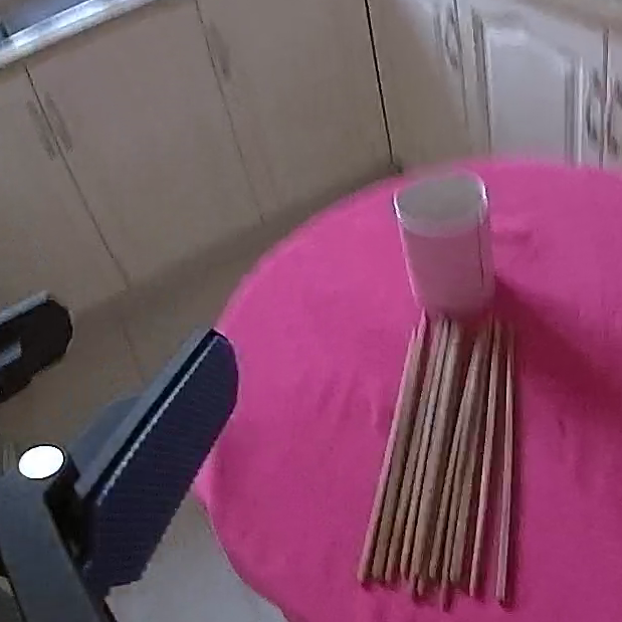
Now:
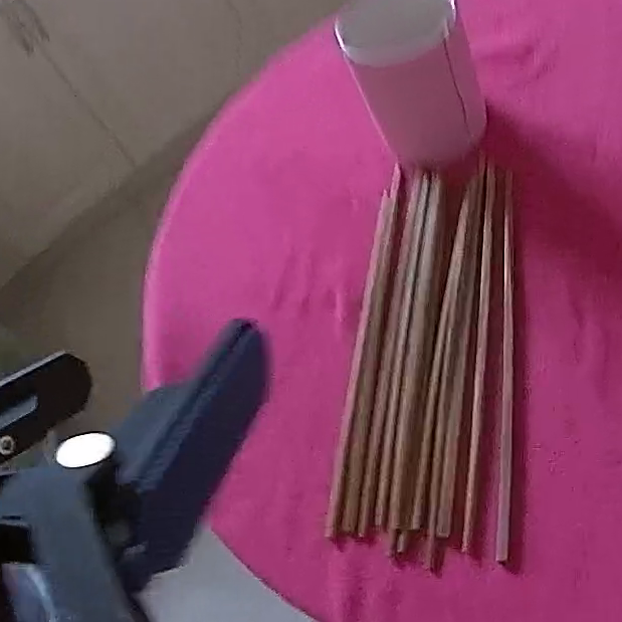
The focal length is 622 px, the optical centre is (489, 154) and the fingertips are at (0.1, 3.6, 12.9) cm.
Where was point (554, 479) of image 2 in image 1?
[542, 543]
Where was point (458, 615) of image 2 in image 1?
out of view
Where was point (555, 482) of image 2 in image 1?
[543, 546]
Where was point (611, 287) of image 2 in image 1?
[588, 411]
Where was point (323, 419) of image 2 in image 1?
[357, 494]
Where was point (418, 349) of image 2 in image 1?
[438, 448]
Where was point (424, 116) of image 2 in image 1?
[452, 277]
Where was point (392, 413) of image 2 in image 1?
[416, 493]
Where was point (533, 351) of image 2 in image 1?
[527, 453]
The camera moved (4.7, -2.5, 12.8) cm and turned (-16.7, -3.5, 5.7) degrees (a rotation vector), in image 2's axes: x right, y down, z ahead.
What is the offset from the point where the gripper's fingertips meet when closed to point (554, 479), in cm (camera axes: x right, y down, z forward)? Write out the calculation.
Same point in image 1: (542, 543)
Lens distortion: too large to triangulate
Estimated depth: about 28.8 cm
Right of the camera: about 3.3 cm
Down from the camera: about 16.8 cm
From the fingertips = (right, down, depth) - fingertips = (3.3, 16.8, 28.8) - (0.1, 3.6, 12.9) = (3.2, 13.2, 15.9) cm
Between the fingers? no
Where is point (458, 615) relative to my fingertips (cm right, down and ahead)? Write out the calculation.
Same point in image 1: out of view, so can't triangulate
Estimated depth: about 24.9 cm
Right of the camera: about -1.6 cm
Down from the camera: about 23.2 cm
From the fingertips = (right, down, depth) - fingertips = (-1.6, 23.2, 24.9) - (0.1, 3.6, 12.9) = (-1.7, 19.6, 12.0) cm
Between the fingers? no
